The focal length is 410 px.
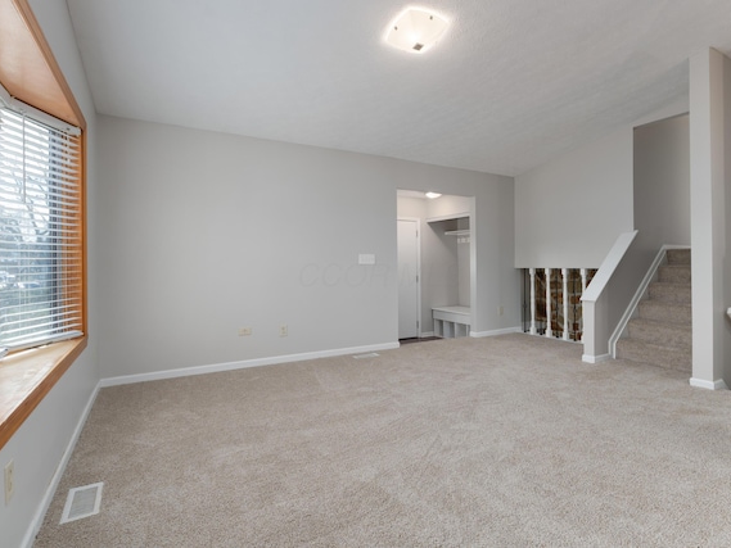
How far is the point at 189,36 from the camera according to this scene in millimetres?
2627

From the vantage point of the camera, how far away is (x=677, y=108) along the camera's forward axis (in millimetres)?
3918

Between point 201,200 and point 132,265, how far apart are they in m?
0.81

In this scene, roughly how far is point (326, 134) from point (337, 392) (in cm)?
252

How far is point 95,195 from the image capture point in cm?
338

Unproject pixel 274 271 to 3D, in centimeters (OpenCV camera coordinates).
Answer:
(-92, -3, 421)

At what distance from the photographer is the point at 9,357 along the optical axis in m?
2.08

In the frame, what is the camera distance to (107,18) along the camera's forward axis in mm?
2453

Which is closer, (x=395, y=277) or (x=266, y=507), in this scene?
(x=266, y=507)

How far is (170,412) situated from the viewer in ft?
9.54

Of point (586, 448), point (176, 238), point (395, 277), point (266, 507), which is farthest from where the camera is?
point (395, 277)

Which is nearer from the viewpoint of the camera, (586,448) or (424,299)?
(586,448)

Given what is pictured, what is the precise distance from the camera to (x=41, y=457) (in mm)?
1774

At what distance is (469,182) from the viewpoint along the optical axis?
547 cm

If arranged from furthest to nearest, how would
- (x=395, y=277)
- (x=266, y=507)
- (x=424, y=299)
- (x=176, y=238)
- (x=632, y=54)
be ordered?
(x=424, y=299) → (x=395, y=277) → (x=176, y=238) → (x=632, y=54) → (x=266, y=507)

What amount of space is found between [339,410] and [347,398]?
0.24m

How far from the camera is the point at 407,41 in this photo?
2.73m

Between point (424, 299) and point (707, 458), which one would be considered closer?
point (707, 458)

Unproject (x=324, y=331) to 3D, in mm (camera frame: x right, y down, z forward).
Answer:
(-443, 633, 4500)

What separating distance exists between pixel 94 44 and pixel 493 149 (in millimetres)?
3920

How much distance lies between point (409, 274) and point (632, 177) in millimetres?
3380

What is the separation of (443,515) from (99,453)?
1.89 meters

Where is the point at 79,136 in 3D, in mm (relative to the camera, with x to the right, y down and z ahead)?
(-1888, -909, 2776)
